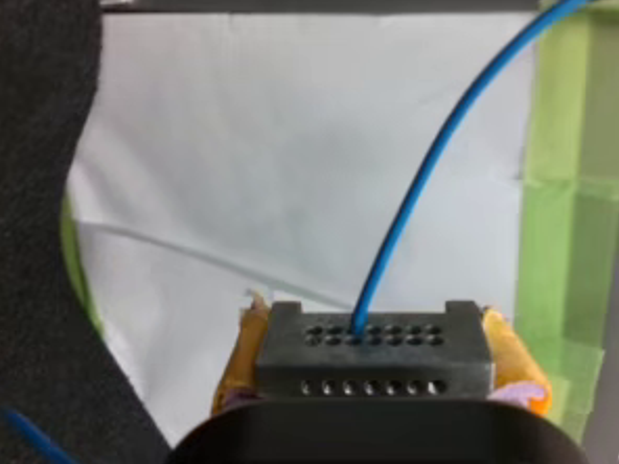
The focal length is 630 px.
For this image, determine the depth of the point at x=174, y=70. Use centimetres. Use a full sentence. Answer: In this image, the depth of the point at x=174, y=70 is roughly 43.9 centimetres.
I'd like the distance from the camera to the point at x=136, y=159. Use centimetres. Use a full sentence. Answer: The point at x=136, y=159 appears at a camera distance of 48.9 centimetres.
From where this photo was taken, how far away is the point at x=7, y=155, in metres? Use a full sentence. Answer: From the lens, the point at x=7, y=155 is about 0.464 metres away.
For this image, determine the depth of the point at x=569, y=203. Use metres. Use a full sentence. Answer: Measured from the camera, the point at x=569, y=203 is 0.331 metres away.
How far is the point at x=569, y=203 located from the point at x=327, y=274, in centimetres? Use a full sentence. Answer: The straight-line distance between the point at x=569, y=203 and the point at x=327, y=274 is 17.3 centimetres.
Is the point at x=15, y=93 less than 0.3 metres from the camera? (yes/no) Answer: No.
